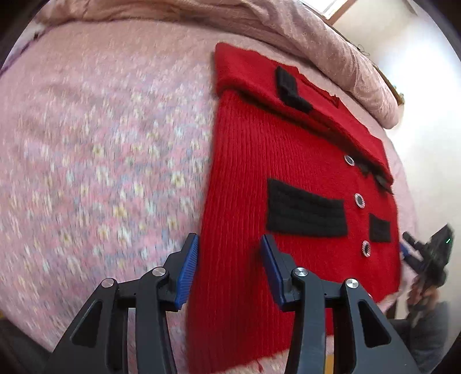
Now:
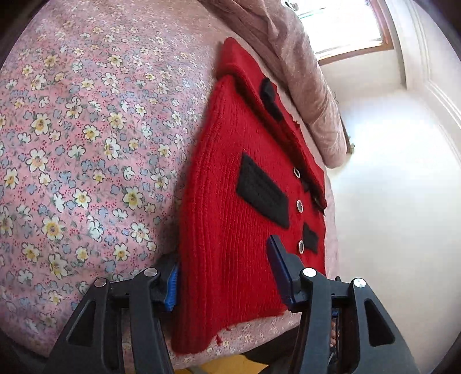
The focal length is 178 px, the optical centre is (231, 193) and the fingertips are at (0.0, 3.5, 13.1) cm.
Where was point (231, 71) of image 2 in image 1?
[230, 85]
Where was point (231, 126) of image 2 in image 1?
[246, 155]
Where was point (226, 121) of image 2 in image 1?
[236, 154]
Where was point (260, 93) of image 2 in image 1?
[276, 89]
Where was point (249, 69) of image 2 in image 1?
[251, 71]
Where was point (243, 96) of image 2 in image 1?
[255, 102]
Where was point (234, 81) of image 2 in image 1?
[238, 93]
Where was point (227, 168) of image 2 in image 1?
[250, 209]
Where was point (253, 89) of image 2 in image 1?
[264, 92]
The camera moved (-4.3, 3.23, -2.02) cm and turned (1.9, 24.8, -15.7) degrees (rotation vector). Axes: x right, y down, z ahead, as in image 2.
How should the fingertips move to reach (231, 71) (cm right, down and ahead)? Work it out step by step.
Match in image 1: (230, 85)
Lens distortion: too large to triangulate
Depth by eye ≈ 18.6 cm
Right of the camera ≈ 0.0 cm
Down from the camera ≈ -15.3 cm
From the fingertips = (right, down, depth) − fingertips = (0.0, -15.3, 18.6) − (0.0, 3.5, 13.1) = (0.0, -18.8, 5.5) cm
Between the fingers? no
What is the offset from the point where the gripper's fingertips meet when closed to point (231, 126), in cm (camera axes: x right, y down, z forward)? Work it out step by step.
Match in image 1: (246, 155)
Lens distortion: small
Without the rotation = (246, 155) rotated by (-1.9, -24.8, 15.7) degrees = (177, 154)
Parallax in x = 177 − 231 = -54 px
Pixels from centre = 177 − 231 = -54 px
Depth = (focal length × move right − pixels from centre × move ahead) ÷ parallax = (178 × (-4.3) − (-54) × (-2.02)) ÷ (-54) = (-765.4 − 109.08) ÷ (-54) = -874.48 ÷ (-54) = 16.2 cm
Right of the camera ≈ 0.1 cm
Down from the camera ≈ -6.4 cm
From the fingertips = (right, down, depth) − fingertips = (0.1, -6.4, 16.2) − (0.0, 3.5, 13.1) = (0.1, -9.9, 3.1) cm
Between the fingers? no
